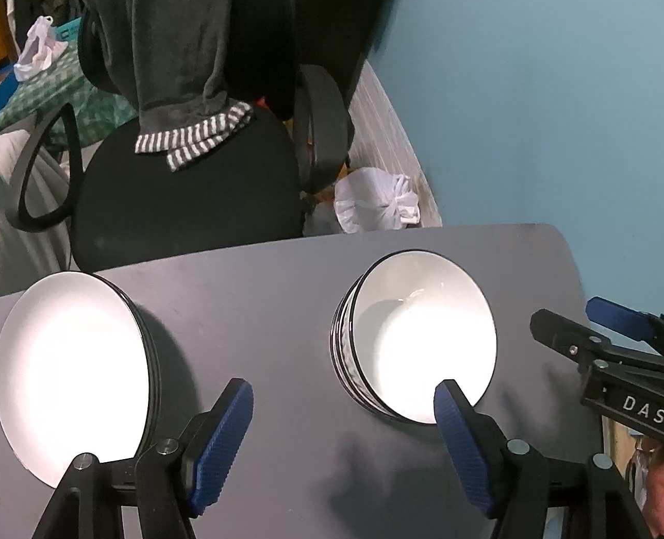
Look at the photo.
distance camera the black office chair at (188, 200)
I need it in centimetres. 52.6 cm
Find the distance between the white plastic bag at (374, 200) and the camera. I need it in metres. 0.728 m
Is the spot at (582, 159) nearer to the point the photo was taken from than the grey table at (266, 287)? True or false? false
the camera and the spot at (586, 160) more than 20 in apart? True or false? false
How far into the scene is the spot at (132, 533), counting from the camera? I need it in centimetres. 16.2 cm
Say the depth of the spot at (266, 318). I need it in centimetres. 25.9 cm
